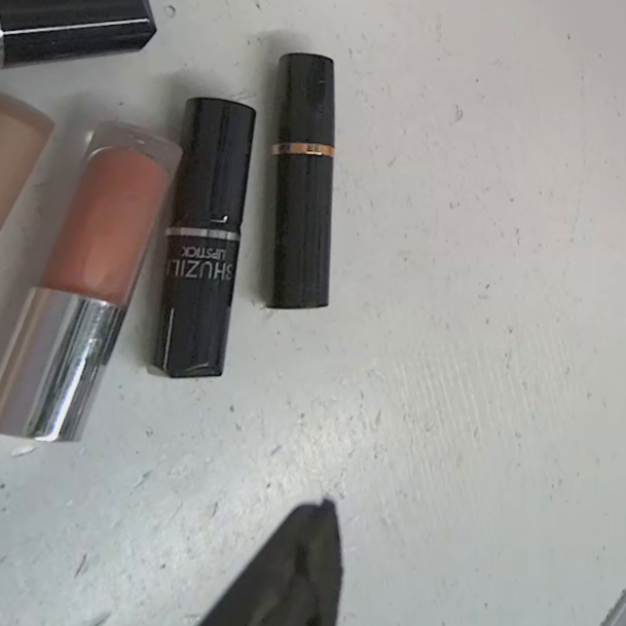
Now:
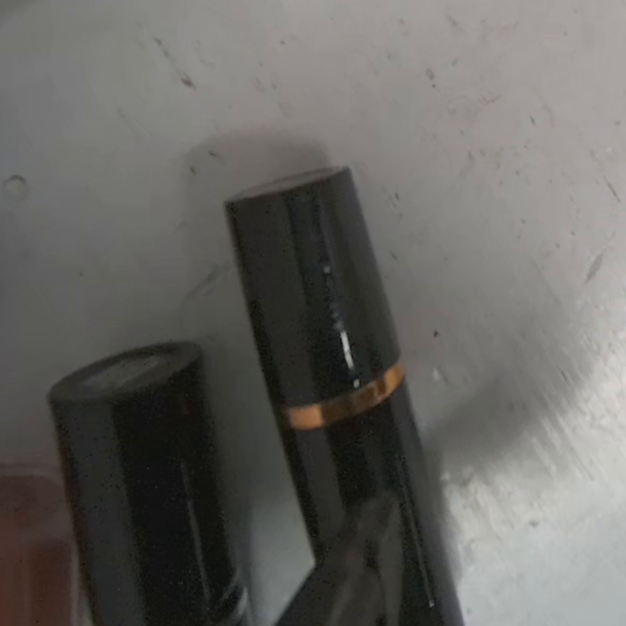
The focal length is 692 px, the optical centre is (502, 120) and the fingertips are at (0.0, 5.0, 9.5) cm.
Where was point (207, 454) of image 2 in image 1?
[247, 151]
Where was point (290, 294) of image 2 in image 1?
[307, 96]
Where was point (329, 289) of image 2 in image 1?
[322, 100]
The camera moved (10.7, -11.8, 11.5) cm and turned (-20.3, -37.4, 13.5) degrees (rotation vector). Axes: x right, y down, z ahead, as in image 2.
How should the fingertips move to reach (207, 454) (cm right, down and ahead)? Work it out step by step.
Match in image 1: (247, 151)
Lens distortion: small
Corrected for the turn = (247, 151) rotated by (20.3, 37.4, -13.5) degrees = (699, -102)
Shift in y = -102 - 454 = -556 px
Pixels from centre = -102 - 120 = -222 px
Depth = (focal length · move down - pixels from centre · move ahead) / shift = (692 · (-11.8) - (-222) · 11.5) / (-556) = (-8165.6 - (-2553)) / (-556) = -5612.6 / (-556) = 10.1 cm
Right of the camera ≈ -4.4 cm
Down from the camera ≈ 4.6 cm
Offset = (right, down, depth) - fingertips = (-4.4, 4.6, 10.1) - (0.0, 5.0, 9.5) = (-4.4, -0.4, 0.6) cm
Between the fingers? maybe
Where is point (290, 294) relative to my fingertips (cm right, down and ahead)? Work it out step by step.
Match in image 1: (307, 96)
Lens distortion: small
Corrected for the turn = (307, 96) rotated by (20.3, 37.4, -13.5) degrees = (747, -182)
Shift in y = -182 - 294 = -476 px
Pixels from centre = -182 - 120 = -302 px
Depth = (focal length · move down - pixels from centre · move ahead) / shift = (692 · (-11.8) - (-302) · 11.5) / (-476) = (-8165.6 - (-3473)) / (-476) = -4692.6 / (-476) = 9.9 cm
Right of the camera ≈ -3.1 cm
Down from the camera ≈ 2.3 cm
Offset = (right, down, depth) - fingertips = (-3.1, 2.3, 9.9) - (0.0, 5.0, 9.5) = (-3.1, -2.7, 0.4) cm
Between the fingers? no
